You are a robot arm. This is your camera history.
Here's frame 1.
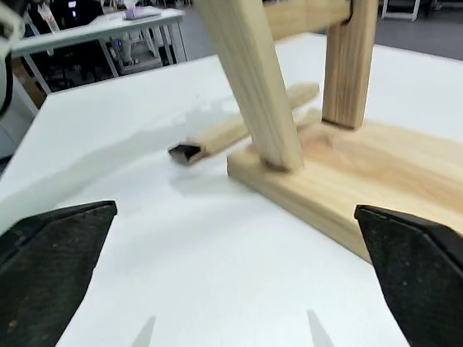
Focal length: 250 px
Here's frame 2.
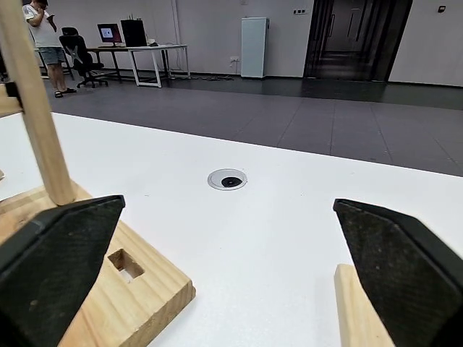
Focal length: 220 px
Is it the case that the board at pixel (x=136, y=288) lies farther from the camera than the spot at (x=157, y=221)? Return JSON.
{"value": false}

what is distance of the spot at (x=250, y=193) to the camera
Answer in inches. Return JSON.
{"value_in": 11.6}

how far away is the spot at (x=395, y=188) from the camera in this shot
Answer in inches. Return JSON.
{"value_in": 11.9}

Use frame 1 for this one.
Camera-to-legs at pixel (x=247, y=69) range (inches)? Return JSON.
{"value_in": 6.8}

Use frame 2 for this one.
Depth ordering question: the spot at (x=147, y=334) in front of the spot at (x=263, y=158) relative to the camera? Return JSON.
{"value": true}

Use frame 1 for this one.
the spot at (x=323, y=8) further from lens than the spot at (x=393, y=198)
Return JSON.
{"value": true}

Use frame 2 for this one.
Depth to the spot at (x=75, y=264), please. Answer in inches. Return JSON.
{"value_in": 2.6}

